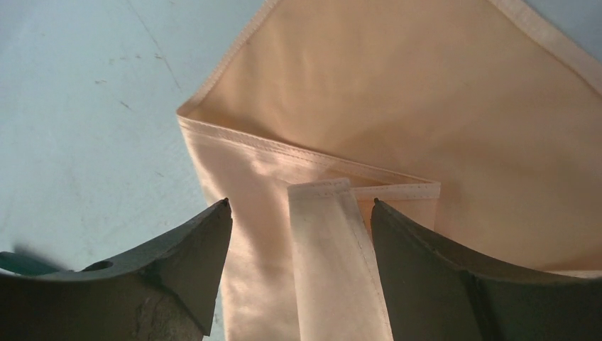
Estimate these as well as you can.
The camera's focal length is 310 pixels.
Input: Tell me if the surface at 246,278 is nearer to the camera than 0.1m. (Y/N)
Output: N
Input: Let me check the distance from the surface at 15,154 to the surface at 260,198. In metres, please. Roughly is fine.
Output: 0.26
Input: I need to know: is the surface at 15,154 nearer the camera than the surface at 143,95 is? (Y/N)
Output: N
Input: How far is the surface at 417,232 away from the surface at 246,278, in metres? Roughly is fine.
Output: 0.14
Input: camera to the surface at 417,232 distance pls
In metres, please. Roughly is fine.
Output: 0.10
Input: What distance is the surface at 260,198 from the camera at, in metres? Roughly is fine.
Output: 0.20
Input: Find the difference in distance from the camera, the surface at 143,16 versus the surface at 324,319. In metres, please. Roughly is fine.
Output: 0.04
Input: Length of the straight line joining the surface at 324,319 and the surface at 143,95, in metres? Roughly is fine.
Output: 0.20
